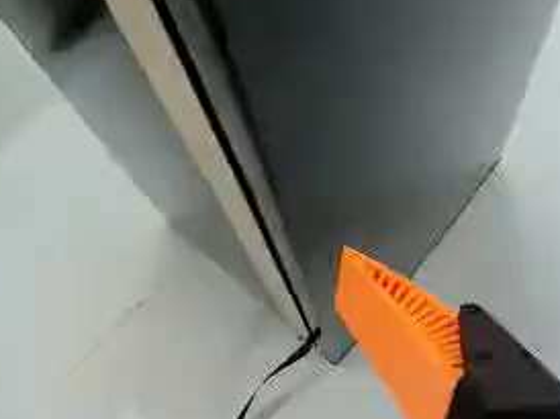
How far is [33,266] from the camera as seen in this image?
99.3 centimetres

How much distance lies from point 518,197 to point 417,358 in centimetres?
86.8

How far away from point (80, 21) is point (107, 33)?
1.32 inches

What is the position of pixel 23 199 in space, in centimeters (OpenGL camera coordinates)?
(-60.8, 1.7, -107.2)

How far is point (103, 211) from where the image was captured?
1.029m

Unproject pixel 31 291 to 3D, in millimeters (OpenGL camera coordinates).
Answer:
(-520, -180, -969)

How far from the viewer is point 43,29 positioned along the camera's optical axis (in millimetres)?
371

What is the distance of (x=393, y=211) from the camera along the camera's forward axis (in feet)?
1.823

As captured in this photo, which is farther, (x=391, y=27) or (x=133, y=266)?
(x=133, y=266)

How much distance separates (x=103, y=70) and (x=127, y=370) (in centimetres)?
67.9

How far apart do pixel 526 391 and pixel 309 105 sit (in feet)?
0.582

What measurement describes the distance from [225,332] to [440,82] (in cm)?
60.5

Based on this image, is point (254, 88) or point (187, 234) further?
point (187, 234)

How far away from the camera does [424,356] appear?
14.5cm

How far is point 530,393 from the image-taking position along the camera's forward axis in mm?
138

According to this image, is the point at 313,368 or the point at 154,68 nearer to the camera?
the point at 154,68

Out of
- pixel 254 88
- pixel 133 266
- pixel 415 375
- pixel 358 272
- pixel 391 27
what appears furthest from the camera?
pixel 133 266

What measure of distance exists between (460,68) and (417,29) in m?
0.135

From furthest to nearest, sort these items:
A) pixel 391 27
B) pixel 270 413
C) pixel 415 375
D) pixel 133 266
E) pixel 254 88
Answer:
pixel 133 266 → pixel 270 413 → pixel 391 27 → pixel 254 88 → pixel 415 375

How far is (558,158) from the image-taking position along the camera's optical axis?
3.160 feet

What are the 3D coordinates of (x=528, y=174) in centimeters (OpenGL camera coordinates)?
(40.8, 6.6, -95.6)

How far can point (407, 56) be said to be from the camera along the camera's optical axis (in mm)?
347

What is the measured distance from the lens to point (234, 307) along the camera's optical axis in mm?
911
